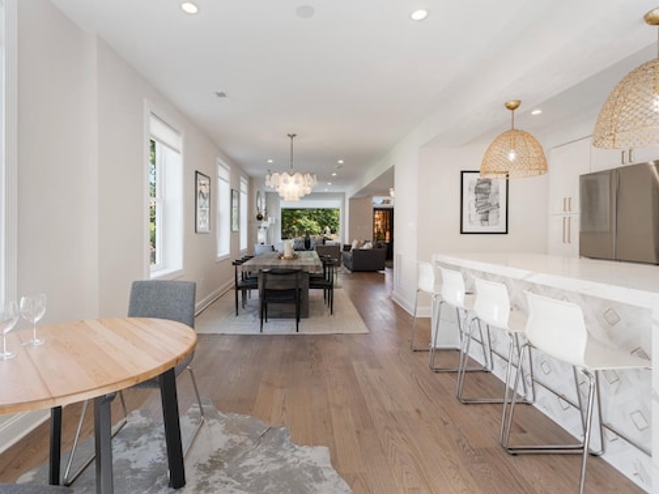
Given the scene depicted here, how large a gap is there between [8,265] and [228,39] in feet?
6.78

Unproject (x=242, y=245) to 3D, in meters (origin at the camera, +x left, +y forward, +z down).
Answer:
(2.18, 8.66, -0.06)

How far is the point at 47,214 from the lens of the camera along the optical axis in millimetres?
2186

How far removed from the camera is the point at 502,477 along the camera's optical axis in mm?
1812

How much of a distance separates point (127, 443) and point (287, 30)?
282 cm

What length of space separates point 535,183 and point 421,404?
3.93 m

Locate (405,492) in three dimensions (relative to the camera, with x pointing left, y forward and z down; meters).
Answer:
(-0.35, 1.70, 1.14)

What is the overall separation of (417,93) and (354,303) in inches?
133

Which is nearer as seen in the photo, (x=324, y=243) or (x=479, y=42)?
(x=479, y=42)

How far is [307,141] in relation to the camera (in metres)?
5.75

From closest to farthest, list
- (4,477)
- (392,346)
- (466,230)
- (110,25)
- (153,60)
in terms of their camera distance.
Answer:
1. (4,477)
2. (110,25)
3. (153,60)
4. (392,346)
5. (466,230)

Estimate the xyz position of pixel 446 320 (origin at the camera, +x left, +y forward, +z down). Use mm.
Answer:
(-1161, 3602, 730)

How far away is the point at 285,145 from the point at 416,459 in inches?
202

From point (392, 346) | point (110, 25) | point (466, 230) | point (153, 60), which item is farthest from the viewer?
point (466, 230)

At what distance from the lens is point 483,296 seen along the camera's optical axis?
233 centimetres

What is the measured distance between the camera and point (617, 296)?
1566 mm

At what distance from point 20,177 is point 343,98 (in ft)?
9.64

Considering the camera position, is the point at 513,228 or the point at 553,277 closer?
the point at 553,277

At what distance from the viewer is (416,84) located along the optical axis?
342 cm

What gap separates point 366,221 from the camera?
13254 millimetres

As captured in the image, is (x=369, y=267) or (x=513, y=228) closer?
(x=513, y=228)

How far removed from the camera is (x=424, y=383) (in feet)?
9.35

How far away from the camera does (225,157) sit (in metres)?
6.59
